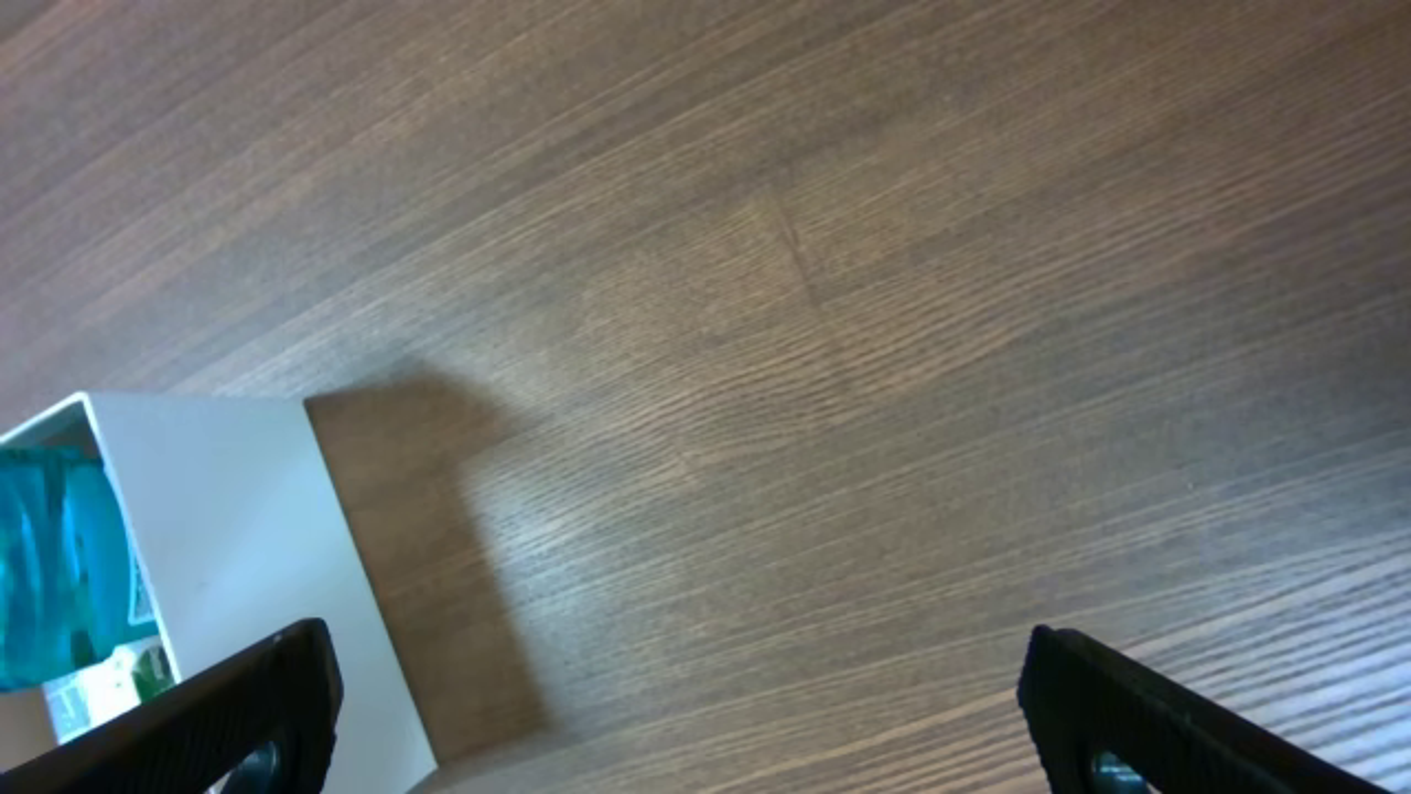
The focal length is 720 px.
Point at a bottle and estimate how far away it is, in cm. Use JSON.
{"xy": [76, 609], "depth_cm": 23.0}
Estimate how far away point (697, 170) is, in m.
0.307
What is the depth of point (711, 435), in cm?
30.1
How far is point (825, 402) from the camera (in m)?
0.291
